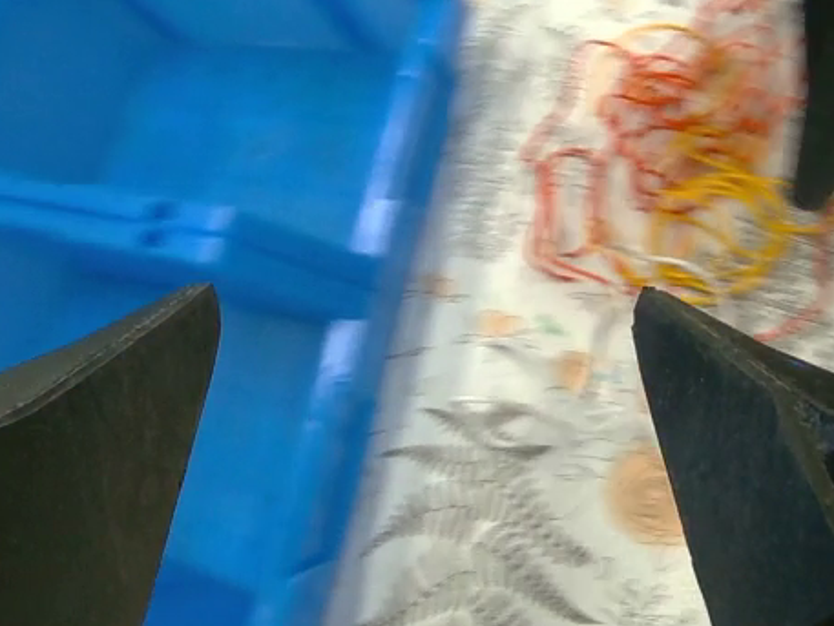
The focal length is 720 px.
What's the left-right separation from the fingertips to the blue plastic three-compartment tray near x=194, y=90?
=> Left 14 cm
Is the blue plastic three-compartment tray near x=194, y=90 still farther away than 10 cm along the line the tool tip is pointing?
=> Yes
